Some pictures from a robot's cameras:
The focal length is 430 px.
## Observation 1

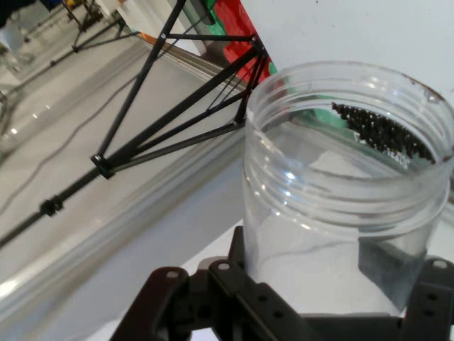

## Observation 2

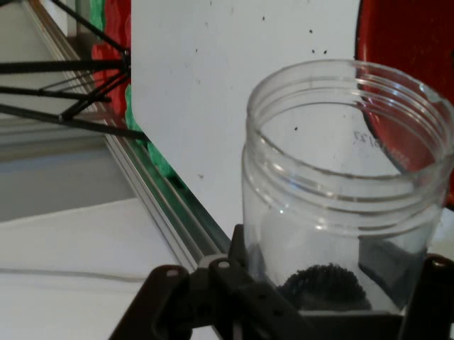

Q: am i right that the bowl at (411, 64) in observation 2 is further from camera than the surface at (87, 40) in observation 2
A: no
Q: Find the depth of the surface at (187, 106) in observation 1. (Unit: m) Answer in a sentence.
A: The surface at (187, 106) in observation 1 has a depth from the camera of 0.90m.
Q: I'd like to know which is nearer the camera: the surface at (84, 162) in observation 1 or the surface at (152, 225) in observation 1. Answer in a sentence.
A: Of the surface at (84, 162) in observation 1 and the surface at (152, 225) in observation 1, nearest the camera position is the surface at (152, 225) in observation 1.
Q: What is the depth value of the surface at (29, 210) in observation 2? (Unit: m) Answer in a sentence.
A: The surface at (29, 210) in observation 2 sits 0.81m from the camera.
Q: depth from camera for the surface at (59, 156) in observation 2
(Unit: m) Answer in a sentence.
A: The distance between the lens and the surface at (59, 156) in observation 2 is 0.98m.
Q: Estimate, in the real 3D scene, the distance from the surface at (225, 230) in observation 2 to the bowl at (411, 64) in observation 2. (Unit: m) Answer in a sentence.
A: The distance of the surface at (225, 230) in observation 2 from the bowl at (411, 64) in observation 2 is about 0.34m.
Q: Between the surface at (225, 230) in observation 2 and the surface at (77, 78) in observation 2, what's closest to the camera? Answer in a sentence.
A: Between the surface at (225, 230) in observation 2 and the surface at (77, 78) in observation 2, the one more in the foreground is the surface at (225, 230) in observation 2.
